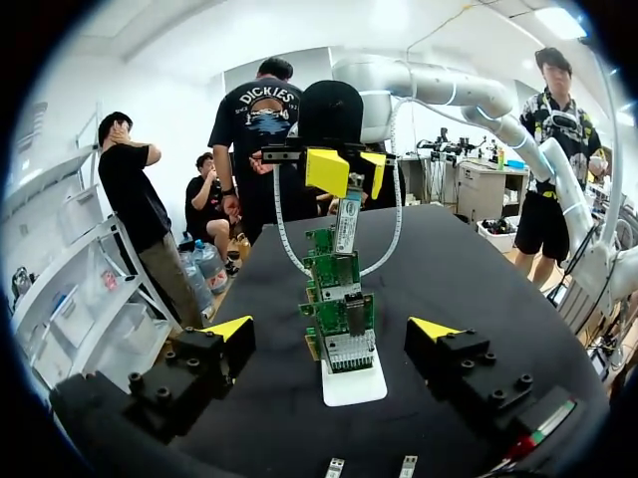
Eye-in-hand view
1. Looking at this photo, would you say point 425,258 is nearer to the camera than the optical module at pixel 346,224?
no
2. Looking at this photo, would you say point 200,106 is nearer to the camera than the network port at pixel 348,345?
no
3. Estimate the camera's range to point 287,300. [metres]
about 0.401 m
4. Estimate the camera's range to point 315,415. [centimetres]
about 19.3 cm
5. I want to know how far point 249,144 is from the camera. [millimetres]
about 802 mm
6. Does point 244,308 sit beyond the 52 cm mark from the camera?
no
